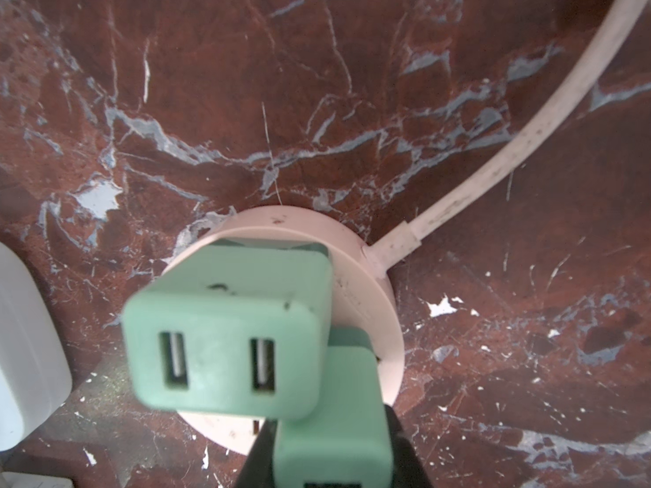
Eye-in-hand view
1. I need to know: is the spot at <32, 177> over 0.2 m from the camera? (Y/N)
N
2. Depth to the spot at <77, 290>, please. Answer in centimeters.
Its depth is about 14.6 cm.
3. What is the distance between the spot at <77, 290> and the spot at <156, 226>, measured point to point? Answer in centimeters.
5.6 cm or so.
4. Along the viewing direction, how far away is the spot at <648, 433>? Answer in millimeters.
146 mm.
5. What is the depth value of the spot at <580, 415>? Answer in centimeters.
Around 14.7 cm.
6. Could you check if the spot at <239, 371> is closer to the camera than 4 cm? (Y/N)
N
